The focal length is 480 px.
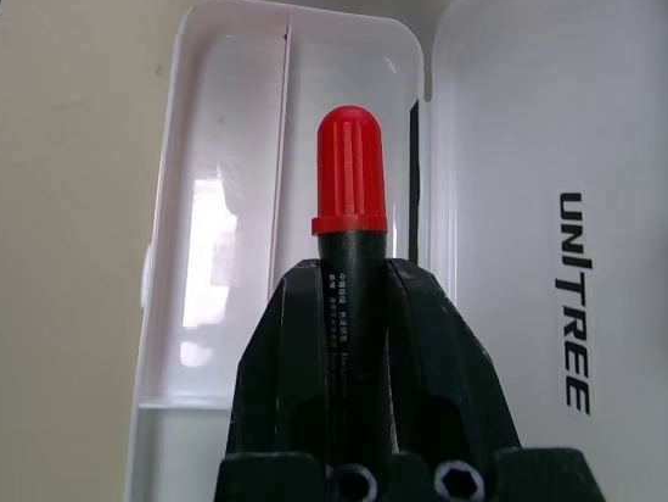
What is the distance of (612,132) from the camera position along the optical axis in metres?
0.116

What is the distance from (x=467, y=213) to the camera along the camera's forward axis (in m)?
0.158

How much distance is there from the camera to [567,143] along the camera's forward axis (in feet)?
0.419

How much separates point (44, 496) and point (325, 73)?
0.548 ft

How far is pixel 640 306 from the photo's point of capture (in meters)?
0.104

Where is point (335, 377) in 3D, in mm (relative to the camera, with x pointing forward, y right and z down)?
(109, 0, 29)

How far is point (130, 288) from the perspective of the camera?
0.510 ft

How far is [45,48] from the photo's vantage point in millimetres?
165

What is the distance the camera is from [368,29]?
0.605 ft

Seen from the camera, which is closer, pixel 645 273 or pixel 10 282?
pixel 645 273

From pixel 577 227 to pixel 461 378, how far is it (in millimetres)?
62

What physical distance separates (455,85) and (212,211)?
0.312 feet

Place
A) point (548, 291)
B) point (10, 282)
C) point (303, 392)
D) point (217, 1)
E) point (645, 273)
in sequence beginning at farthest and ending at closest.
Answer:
point (217, 1) > point (10, 282) > point (548, 291) > point (645, 273) > point (303, 392)

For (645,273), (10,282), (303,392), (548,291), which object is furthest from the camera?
(10,282)

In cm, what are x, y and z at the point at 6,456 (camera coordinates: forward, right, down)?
(14.0, -9.9, 6.2)

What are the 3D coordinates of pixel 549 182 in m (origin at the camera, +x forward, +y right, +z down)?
(0.131, 0.058, -0.019)

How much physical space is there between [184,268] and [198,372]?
0.034 meters

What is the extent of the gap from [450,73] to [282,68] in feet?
0.199

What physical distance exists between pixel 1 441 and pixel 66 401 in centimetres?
2.1

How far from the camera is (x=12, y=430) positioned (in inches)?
5.58

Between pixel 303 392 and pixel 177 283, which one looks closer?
pixel 303 392

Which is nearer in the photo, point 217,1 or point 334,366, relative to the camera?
point 334,366

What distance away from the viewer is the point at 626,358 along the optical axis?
0.106m
